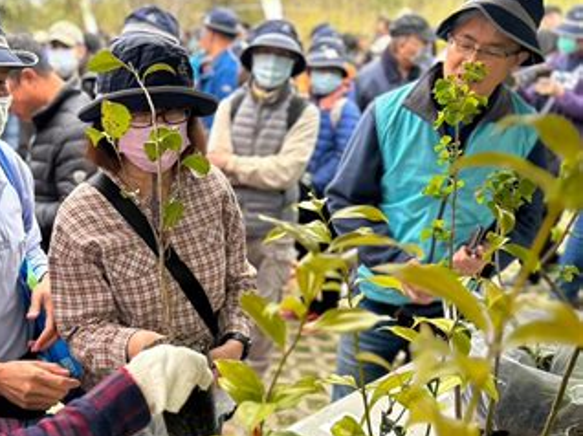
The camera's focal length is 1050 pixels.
The white glove is roughly 0.11 m across.
From the camera's viewpoint, the closer of the white glove and the pink face mask at (138, 149) is the white glove.
From the viewpoint of this photo, the person wearing bucket hat at (131, 266) is 1.91 m away.
